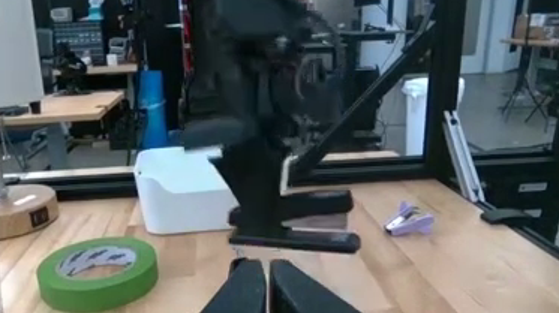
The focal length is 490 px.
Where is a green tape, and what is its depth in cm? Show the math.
Position in the image: (72, 294)
Edge pixels: (39, 287), (156, 263)
Apparent size = √((156 - 39)² + (287 - 263)²) = 119 px
True size ≈ 11.4 cm
Distance = focal length · true size / apparent size = 490 · 11.4 / 119 = 46.9 cm
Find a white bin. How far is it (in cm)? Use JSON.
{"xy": [415, 113], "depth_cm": 83.5}
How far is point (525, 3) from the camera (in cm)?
477.4
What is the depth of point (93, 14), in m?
4.54
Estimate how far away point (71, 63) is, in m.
2.46
